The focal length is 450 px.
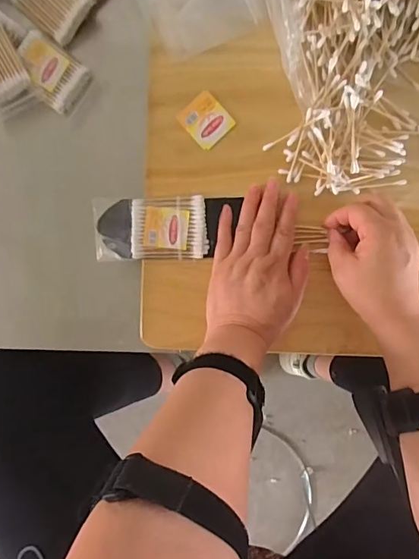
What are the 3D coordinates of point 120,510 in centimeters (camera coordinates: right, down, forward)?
(-4.5, 11.6, 22.3)

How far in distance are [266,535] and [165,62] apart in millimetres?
926

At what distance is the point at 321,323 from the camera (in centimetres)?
45.7

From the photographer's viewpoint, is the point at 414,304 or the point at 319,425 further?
the point at 319,425

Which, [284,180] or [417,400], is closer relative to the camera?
[417,400]

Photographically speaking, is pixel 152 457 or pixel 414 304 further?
pixel 414 304

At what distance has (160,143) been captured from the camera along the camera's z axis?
1.505 feet

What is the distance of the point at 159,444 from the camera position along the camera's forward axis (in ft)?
0.84

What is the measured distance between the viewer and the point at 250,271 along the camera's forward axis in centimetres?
42.1

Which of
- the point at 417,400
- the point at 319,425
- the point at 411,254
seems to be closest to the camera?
the point at 417,400

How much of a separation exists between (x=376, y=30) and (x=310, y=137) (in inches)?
4.46

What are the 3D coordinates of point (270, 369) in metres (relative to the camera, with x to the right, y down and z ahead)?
(0.133, 0.196, 0.955)

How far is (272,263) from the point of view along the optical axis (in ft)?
1.39

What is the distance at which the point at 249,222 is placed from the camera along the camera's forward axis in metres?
0.44

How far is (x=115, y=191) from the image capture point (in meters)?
0.56

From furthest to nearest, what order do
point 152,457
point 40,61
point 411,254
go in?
point 40,61, point 411,254, point 152,457

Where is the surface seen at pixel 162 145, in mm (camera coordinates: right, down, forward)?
(-46, -135, 459)

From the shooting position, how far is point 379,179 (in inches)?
17.49

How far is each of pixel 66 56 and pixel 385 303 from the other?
16.42 inches

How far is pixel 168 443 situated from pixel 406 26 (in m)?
0.43

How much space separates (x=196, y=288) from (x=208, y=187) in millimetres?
104

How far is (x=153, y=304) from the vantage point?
46.8 cm

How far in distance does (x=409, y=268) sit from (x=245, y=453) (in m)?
0.21
